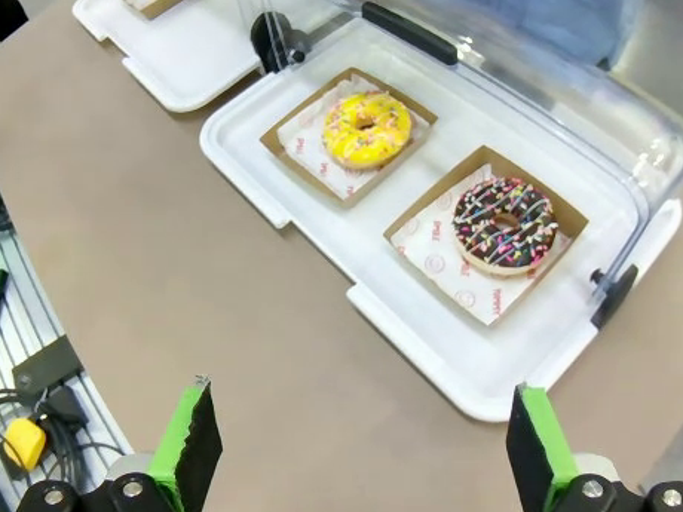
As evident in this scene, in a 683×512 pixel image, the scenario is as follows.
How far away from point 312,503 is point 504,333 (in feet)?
0.712

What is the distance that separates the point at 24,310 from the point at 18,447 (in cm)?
23.1

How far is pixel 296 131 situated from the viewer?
0.577 metres

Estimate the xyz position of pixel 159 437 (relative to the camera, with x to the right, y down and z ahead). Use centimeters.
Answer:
(-16.7, 16.8, 45.8)

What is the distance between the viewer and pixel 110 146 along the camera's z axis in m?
0.643

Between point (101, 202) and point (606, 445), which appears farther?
point (101, 202)

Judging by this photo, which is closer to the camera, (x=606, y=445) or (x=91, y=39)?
(x=606, y=445)

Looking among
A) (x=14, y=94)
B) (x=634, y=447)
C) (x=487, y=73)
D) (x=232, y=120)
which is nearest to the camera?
(x=487, y=73)

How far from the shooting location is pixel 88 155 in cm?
64.3

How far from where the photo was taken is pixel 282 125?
0.570 metres

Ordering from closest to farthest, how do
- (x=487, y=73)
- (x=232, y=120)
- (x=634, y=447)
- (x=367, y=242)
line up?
(x=487, y=73), (x=634, y=447), (x=367, y=242), (x=232, y=120)

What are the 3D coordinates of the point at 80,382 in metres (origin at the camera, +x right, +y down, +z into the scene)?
(-0.347, 0.170, 0.648)

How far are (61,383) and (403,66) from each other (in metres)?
0.605

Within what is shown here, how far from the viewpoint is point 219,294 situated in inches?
20.33

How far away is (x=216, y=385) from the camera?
0.474 m

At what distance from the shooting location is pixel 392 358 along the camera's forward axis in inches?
18.11

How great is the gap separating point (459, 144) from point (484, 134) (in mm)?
31

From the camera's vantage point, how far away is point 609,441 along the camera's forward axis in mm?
396

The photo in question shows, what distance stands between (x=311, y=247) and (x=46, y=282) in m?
0.319

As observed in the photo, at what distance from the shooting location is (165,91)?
641 millimetres

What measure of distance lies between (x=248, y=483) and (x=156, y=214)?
31.0 centimetres

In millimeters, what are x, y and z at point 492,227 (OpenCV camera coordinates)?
(132, -24, 457)

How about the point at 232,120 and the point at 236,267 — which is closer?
the point at 236,267
